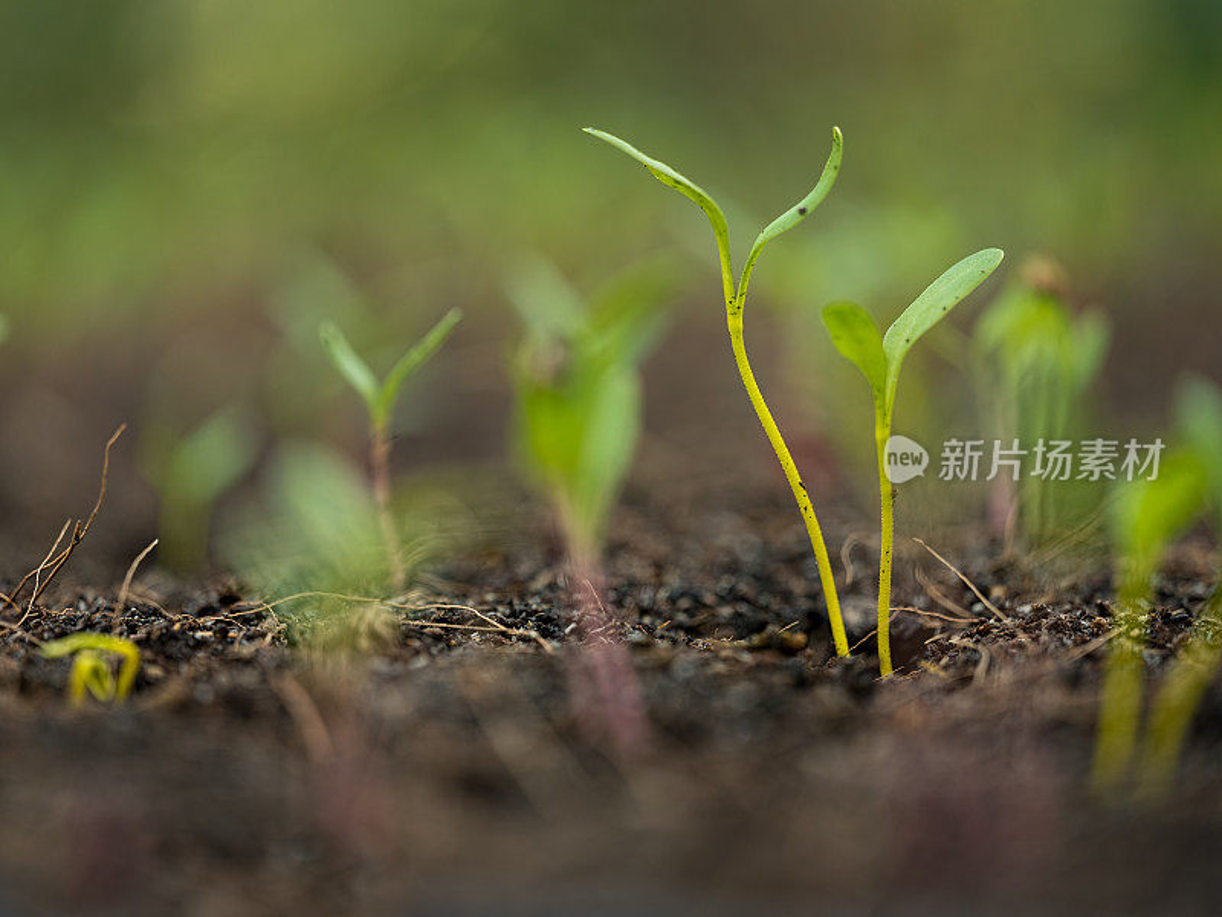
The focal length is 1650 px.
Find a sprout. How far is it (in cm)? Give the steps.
Pixel: (737, 333)
Endpoints: (672, 168), (842, 654)
Size in the image = √((842 − 672)² + (654 − 168)²) = 515 px
Physical size ≈ 4.5 cm
Distance from the camera = focal length × physical size ÷ size in the image = 1650 × 4.5 ÷ 515 = 14.4 cm
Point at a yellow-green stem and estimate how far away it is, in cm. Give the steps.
Pixel: (795, 480)
Endpoints: (740, 285), (846, 654)
Size in the image = √((846 − 740)² + (654 − 285)²) = 384 px
Physical size ≈ 3.6 cm
Distance from the camera = focal length × physical size ÷ size in the image = 1650 × 3.6 ÷ 384 = 15.5 cm
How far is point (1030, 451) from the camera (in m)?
0.185
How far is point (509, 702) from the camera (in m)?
0.137
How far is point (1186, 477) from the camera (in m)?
0.134
